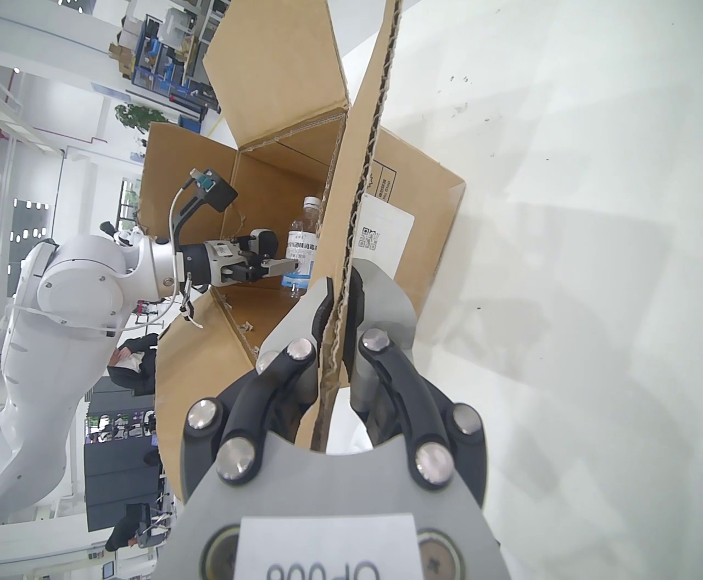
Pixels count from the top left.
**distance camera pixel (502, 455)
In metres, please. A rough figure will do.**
0.20 metres

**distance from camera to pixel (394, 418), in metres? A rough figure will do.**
0.07 metres

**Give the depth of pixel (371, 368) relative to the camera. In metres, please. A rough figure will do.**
0.08 metres

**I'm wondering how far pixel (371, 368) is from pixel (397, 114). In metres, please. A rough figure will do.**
0.38 metres

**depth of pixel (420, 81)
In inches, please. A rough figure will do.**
13 inches

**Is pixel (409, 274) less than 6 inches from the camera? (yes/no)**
no

